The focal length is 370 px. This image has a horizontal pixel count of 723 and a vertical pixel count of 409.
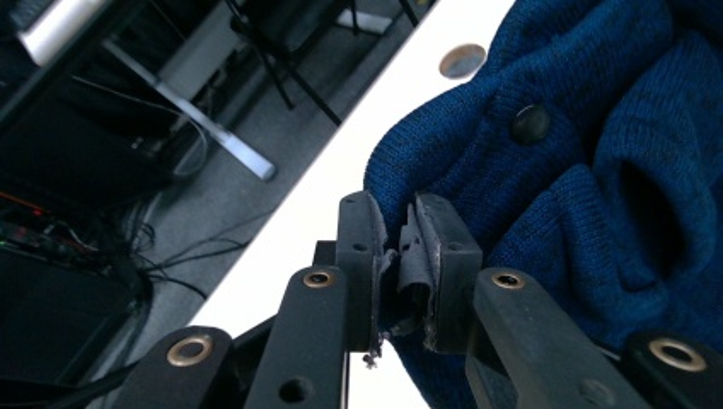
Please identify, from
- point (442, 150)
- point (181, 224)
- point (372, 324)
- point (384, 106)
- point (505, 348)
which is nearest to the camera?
point (505, 348)

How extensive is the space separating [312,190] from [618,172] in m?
0.341

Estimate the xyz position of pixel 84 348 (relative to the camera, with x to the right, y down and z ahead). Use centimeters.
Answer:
(-96.0, 49.8, 127.0)

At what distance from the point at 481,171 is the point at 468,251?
0.040 m

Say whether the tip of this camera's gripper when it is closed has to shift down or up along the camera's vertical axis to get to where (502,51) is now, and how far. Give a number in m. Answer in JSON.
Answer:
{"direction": "up", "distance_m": 0.060}

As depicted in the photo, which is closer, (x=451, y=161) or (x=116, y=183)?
(x=451, y=161)

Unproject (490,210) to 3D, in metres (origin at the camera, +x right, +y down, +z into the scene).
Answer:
(0.037, 0.002, 0.106)

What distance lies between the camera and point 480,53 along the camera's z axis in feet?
1.278

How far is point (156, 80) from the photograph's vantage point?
4.240 ft

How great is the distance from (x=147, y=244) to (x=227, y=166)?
486 mm

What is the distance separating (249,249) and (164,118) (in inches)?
64.39

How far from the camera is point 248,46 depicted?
72.52 inches

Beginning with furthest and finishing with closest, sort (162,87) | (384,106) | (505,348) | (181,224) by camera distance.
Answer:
(181,224), (162,87), (384,106), (505,348)

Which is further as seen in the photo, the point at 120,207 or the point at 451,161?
the point at 120,207

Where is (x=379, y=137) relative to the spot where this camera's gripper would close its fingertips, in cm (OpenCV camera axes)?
(1.0, -8.1, 28.8)

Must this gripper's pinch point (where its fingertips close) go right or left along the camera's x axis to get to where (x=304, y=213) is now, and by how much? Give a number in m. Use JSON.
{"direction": "left", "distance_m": 0.071}

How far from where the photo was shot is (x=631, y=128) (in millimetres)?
92

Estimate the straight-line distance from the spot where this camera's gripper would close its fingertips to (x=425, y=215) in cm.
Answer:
2.3

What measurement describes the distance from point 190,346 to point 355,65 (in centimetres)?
153.9

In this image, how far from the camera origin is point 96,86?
1456mm

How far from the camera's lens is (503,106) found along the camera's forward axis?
12.1 centimetres

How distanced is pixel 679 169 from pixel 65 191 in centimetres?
189.0

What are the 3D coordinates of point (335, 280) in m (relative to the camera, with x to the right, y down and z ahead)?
(-0.005, 0.015, 0.072)

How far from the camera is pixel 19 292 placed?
1084 millimetres

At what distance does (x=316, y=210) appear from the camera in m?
0.395

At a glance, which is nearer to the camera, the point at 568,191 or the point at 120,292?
the point at 568,191

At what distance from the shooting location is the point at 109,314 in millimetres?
1314
